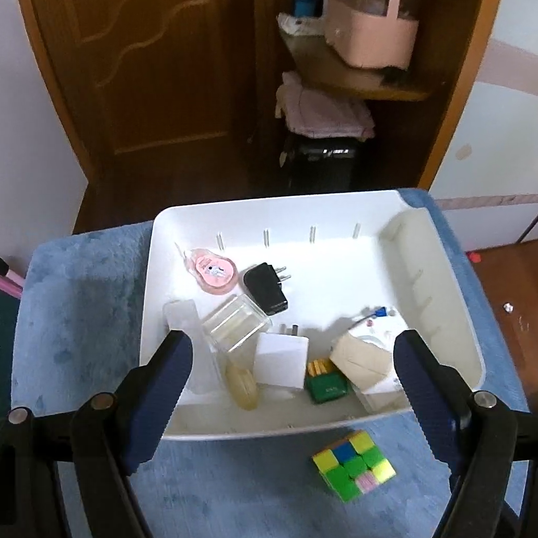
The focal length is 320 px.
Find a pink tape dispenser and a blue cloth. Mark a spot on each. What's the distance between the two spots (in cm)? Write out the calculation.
Pink tape dispenser: pixel (214, 272), depth ~ 37.3 cm
Blue cloth: pixel (232, 510), depth ~ 23.8 cm
Difference in the image plane ~ 23.4 cm
Depth difference = 37.3 - 23.8 = 13.5 cm
Distance = sqrt(difference in the image plane**2 + depth difference**2) = sqrt(23.4**2 + 13.5**2) = 27.0 cm
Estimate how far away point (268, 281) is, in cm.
36.4
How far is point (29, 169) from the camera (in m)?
0.823
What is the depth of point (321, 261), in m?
0.404
